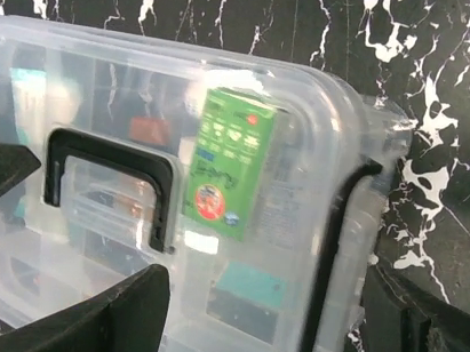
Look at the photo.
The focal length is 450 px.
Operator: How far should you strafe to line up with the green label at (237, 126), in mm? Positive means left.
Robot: +11
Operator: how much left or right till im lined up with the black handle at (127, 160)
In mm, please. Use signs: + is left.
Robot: +63
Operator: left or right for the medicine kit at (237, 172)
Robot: left
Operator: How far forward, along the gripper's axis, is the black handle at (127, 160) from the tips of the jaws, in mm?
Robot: 67
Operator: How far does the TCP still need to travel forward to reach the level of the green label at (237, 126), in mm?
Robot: 55
